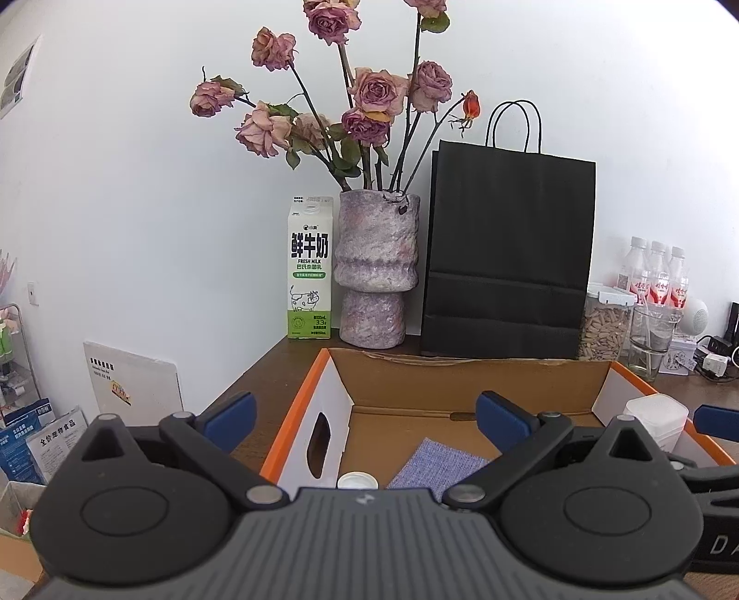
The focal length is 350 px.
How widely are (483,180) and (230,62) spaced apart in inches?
22.92

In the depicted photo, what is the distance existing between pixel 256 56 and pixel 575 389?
591 millimetres

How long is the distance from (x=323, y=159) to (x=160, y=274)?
50.0 centimetres

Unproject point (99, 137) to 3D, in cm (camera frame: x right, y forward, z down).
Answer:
(-73.3, 64.6, -47.1)

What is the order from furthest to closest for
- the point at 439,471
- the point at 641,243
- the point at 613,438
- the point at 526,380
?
the point at 641,243
the point at 526,380
the point at 439,471
the point at 613,438

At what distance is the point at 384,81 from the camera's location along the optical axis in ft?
1.126

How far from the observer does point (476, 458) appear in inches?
10.53

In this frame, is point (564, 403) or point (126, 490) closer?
point (126, 490)

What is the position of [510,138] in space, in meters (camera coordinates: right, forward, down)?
(0.247, 0.507, -0.295)

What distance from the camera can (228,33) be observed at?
537 mm

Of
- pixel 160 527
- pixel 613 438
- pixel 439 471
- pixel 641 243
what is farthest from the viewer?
pixel 641 243

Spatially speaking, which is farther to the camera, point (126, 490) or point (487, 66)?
point (487, 66)

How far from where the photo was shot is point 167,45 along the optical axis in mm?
557

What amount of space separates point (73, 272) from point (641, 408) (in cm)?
125.9

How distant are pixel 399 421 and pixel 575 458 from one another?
10.59 inches

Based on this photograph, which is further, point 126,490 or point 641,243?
point 641,243

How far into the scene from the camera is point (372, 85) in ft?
1.138

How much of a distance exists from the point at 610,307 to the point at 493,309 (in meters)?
0.207

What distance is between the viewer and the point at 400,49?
0.506 m

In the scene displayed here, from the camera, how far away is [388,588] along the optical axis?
0.037 m

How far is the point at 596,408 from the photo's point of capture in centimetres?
32.8

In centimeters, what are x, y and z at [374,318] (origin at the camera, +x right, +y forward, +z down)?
(1.2, 52.8, 1.5)

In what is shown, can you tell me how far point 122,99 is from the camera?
23.99 inches
